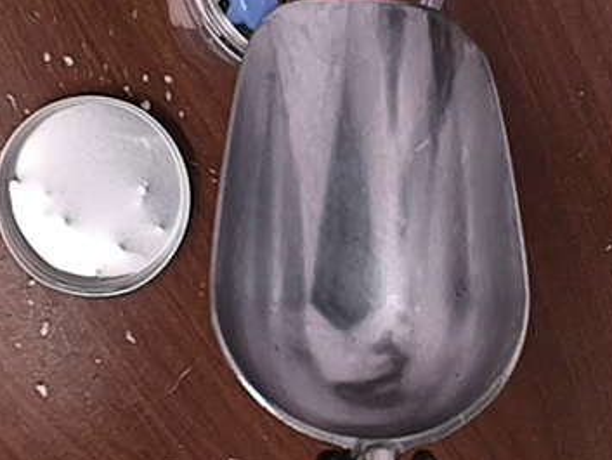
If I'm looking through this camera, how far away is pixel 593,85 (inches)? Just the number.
12.7

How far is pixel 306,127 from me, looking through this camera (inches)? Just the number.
4.3

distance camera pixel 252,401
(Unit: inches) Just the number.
11.7

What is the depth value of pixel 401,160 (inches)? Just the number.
4.2

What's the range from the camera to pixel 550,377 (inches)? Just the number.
14.3

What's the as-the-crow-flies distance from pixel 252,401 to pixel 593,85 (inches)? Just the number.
10.7

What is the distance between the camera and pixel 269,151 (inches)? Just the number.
4.3

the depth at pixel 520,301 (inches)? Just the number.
4.0

